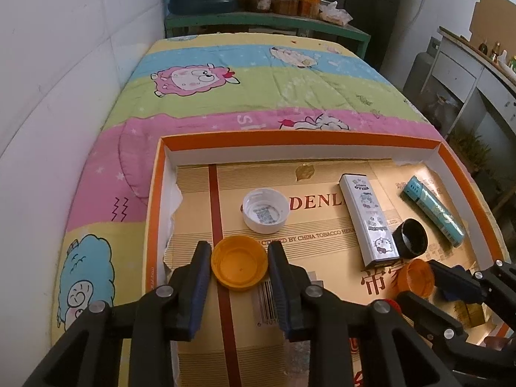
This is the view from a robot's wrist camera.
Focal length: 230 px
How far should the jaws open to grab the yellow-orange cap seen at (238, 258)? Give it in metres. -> 0.031 metres
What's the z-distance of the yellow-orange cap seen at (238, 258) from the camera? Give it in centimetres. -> 12.5 centimetres
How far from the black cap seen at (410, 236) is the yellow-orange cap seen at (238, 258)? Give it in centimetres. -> 12.9 centimetres
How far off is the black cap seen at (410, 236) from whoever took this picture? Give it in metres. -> 0.135 metres
